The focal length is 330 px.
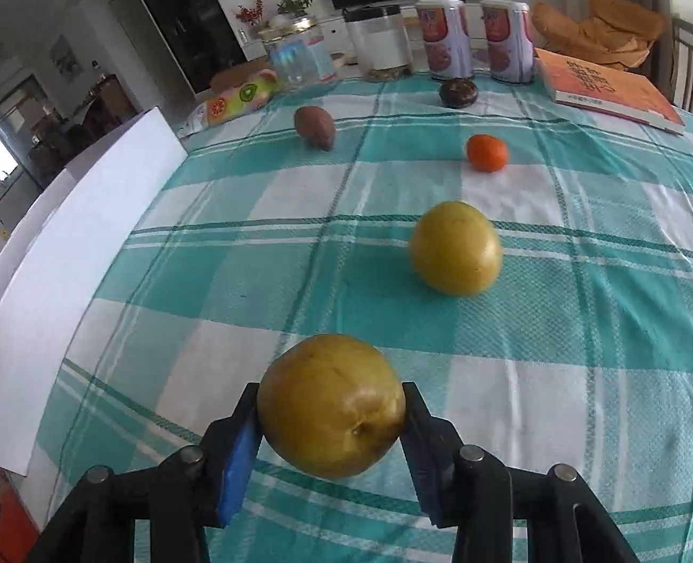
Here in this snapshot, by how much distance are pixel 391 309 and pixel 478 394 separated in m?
0.069

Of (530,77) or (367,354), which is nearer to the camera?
(367,354)

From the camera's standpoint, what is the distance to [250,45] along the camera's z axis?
2.364 metres

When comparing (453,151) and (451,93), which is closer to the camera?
(453,151)

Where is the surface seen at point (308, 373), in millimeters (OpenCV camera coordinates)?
(-11, 26, 91)

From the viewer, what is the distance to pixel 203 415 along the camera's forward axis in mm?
171

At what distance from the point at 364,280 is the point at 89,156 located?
1.839 feet

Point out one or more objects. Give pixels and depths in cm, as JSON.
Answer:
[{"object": "desk", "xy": [591, 366], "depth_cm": 13.3}, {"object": "pear", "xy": [331, 411], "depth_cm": 8.5}]

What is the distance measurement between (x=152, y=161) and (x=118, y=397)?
31.9 cm

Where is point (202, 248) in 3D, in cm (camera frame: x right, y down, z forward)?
(-12.8, -3.1, 27.3)

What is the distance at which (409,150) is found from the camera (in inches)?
11.12

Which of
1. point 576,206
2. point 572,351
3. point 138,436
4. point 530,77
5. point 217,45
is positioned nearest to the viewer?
point 572,351

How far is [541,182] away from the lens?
0.716 feet

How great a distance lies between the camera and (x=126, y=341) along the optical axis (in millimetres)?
230

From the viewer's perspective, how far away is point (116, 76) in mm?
2797

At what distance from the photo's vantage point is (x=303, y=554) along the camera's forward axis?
0.113 meters

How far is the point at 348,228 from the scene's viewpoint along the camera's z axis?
234 millimetres

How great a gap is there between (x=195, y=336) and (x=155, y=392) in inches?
1.98
